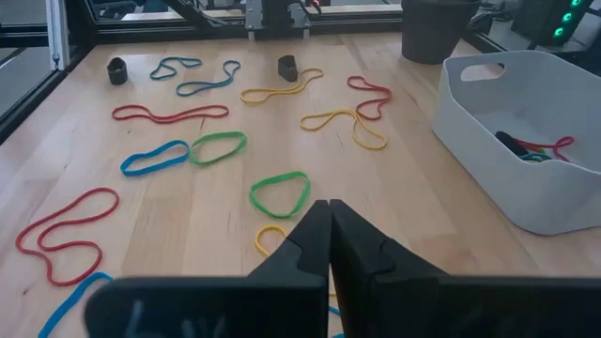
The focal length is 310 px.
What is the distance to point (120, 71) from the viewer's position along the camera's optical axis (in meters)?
0.459

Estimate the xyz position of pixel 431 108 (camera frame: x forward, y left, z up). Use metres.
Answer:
(0.415, -0.180, 0.084)

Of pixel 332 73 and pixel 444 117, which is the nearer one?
pixel 444 117

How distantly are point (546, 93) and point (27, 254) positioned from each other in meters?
0.542

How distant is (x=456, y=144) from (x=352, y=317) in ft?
0.995

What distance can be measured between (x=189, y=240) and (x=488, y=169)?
281 millimetres

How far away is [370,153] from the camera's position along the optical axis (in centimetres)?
34.4

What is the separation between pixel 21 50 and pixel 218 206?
56.5cm

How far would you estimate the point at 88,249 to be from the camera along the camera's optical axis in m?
0.249

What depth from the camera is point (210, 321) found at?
3.6 centimetres

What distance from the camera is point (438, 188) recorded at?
1.000 feet

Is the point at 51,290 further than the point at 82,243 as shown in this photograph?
No

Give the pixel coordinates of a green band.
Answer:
(280, 192)

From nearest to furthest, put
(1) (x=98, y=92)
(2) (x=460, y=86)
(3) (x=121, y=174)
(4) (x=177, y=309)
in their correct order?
(4) (x=177, y=309) → (3) (x=121, y=174) → (2) (x=460, y=86) → (1) (x=98, y=92)

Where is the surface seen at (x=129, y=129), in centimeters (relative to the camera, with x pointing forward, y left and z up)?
(37.5, 21.1, 5.1)

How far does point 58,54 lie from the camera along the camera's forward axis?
1.628 feet

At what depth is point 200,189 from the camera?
0.301 meters

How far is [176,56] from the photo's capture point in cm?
53.5
